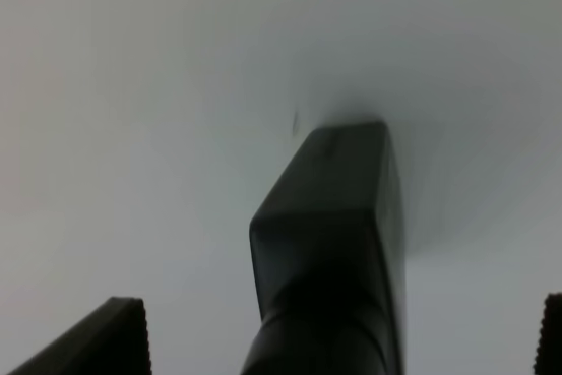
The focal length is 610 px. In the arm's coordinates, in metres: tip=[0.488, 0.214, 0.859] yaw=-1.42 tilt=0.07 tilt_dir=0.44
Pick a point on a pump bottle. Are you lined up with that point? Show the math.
Pump bottle: pixel (330, 242)
Spot straight below the gripper: (347, 257)
Gap right in the picture ≈ -0.004 m
Gap up in the picture ≈ 0.004 m
Picture right, in the arm's axes = (cos(yaw), sin(yaw)) = (cos(-1.42), sin(-1.42)) = (0.150, -0.989)
Picture up, in the arm's axes = (-sin(yaw), cos(yaw)) = (0.989, 0.150)
Move = gap right * picture right + gap up * picture up = -0.004 * (0.150, -0.989) + 0.004 * (0.989, 0.150) = (0.003, 0.005) m
Goal = tip + move = (0.488, 0.214) + (0.003, 0.005) = (0.491, 0.219) m
Distance to move = sqrt(0.003^2 + 0.005^2) = 0.006 m
Lined up (within 0.02 m)? 0.006 < 0.02, so yes
